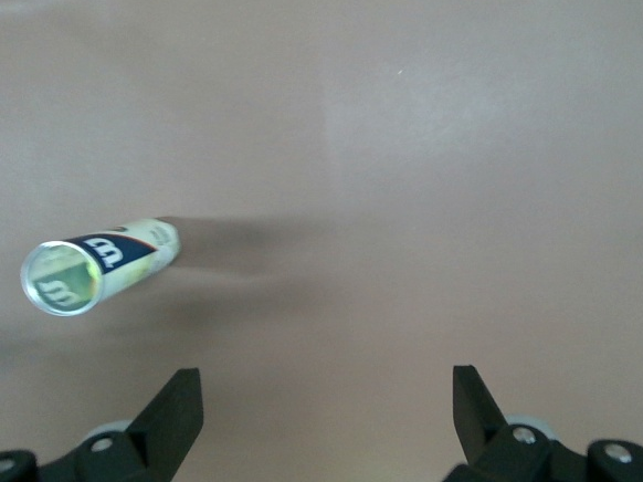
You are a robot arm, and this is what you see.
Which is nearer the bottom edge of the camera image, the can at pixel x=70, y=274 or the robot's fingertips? the robot's fingertips
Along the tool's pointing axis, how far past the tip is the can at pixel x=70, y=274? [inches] 11.8
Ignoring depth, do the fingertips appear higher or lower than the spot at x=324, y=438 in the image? higher
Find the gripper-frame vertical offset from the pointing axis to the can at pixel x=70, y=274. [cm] down: 3.6
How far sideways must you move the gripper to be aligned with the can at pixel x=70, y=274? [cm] left: 29.9
